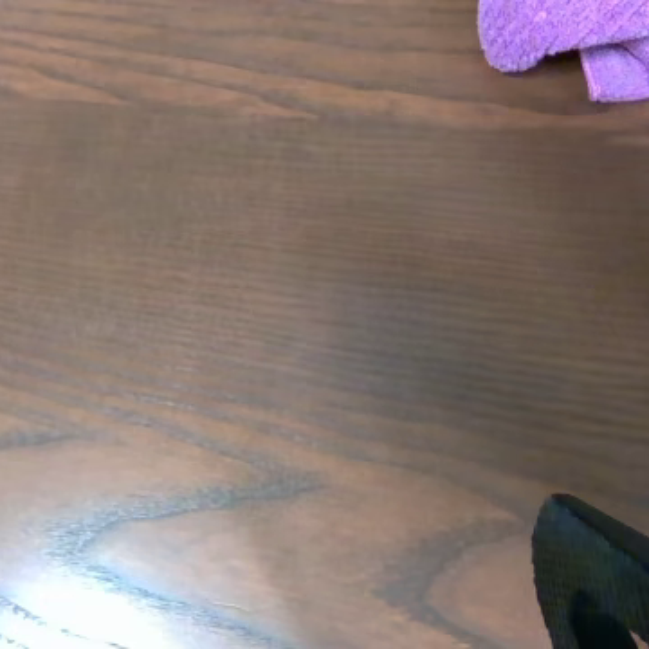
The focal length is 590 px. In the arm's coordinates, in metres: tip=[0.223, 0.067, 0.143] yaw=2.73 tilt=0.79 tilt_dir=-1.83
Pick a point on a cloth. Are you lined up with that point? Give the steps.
Cloth: at (648, 42)
Going straight down, the gripper lands at: (301, 535)
Gap right in the image ~ 0.164 m
Gap up in the image ~ 0.209 m
Image right, in the arm's axes = (cos(yaw), sin(yaw)) = (cos(2.73), sin(2.73)) = (-0.916, 0.400)
Image up, in the arm's axes = (-sin(yaw), cos(yaw)) = (-0.400, -0.916)
Move = gap right * image right + gap up * image up = 0.164 * (-0.916, 0.400) + 0.209 * (-0.400, -0.916) = (-0.234, -0.126) m
New position = tip + move = (0.223, 0.067) + (-0.234, -0.126) = (-0.011, -0.059) m
Length of the move = sqrt((-0.234)**2 + (-0.126)**2) = 0.266 m
Lined up (within 0.02 m)? 0.266 >= 0.02, so no
